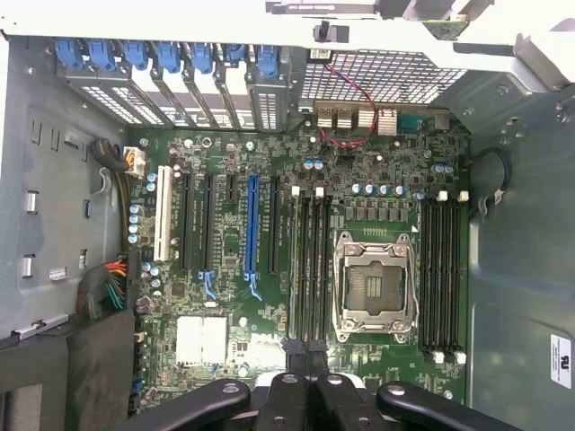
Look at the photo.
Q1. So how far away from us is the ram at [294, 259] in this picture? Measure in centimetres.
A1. 33.6 cm

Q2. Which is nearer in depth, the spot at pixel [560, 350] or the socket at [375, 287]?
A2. the spot at pixel [560, 350]

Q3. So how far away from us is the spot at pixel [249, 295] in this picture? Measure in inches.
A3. 13.2 in

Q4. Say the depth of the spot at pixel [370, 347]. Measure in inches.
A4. 13.2 in

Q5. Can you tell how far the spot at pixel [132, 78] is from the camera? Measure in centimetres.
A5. 23.1 cm

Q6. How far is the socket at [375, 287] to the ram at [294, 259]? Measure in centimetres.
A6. 8.2 cm

